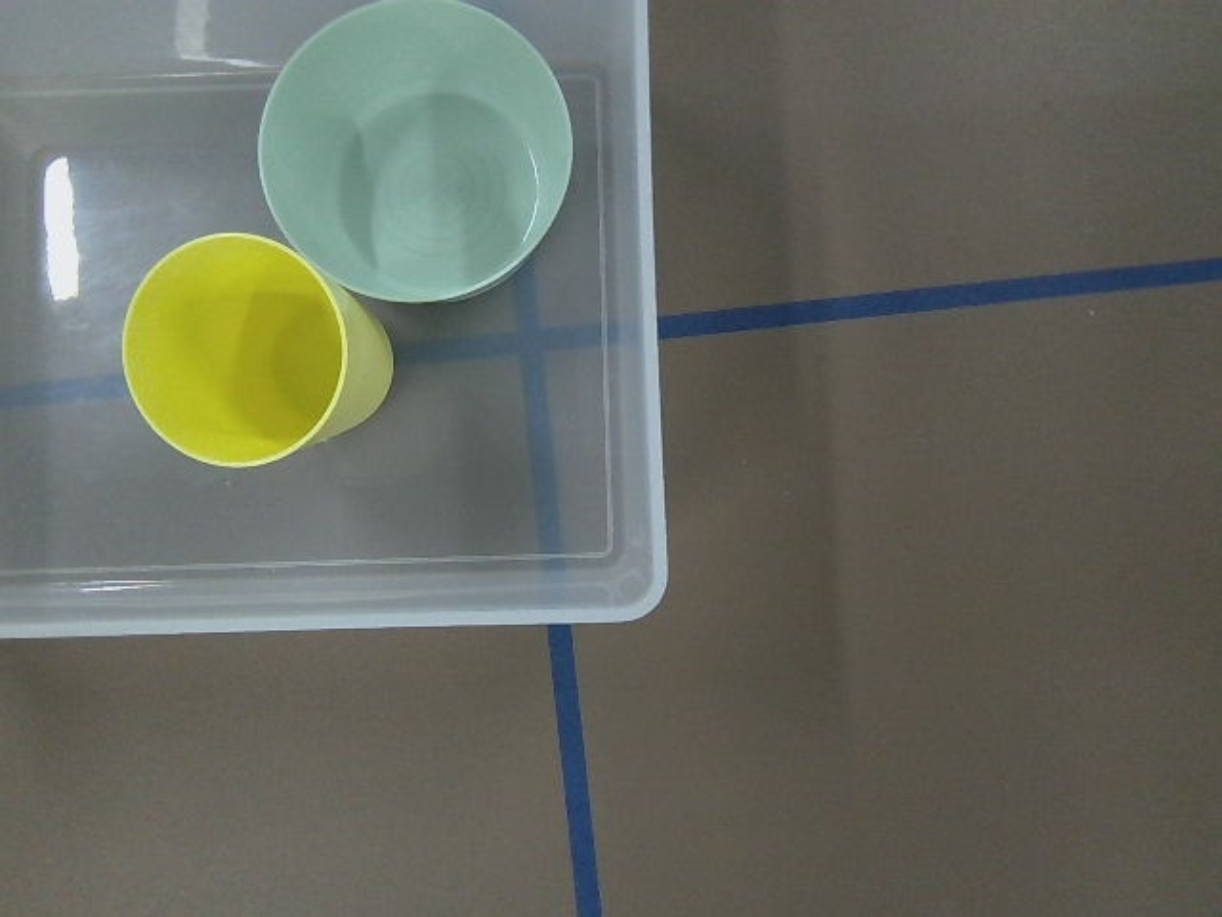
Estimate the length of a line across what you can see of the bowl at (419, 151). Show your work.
Physical span ≈ 12.2 cm
Edge pixels: (258, 151), (573, 151)
Span in pixels = 573 - 258 = 315 px
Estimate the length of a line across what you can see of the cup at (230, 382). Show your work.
Physical span ≈ 8.4 cm
Edge pixels: (178, 449), (317, 272)
Span in pixels = √((317 - 178)² + (449 - 272)²) = 225 px
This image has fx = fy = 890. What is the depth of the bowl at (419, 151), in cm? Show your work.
Depth = focal length · physical span / span in pixels = 890 · 12.2 / 315 = 34.5 cm
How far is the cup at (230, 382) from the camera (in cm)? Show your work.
Depth = focal length · physical span / span in pixels = 890 · 8.4 / 225 = 33.2 cm
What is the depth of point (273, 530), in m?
0.375
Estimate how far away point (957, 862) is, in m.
0.371
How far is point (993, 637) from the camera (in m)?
0.376
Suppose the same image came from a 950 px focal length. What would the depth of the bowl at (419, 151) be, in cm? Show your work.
Depth = focal length · physical span / span in pixels = 950 · 12.2 / 315 = 36.8 cm
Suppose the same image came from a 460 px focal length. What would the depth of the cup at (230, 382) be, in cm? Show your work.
Depth = focal length · physical span / span in pixels = 460 · 8.4 / 225 = 17.2 cm
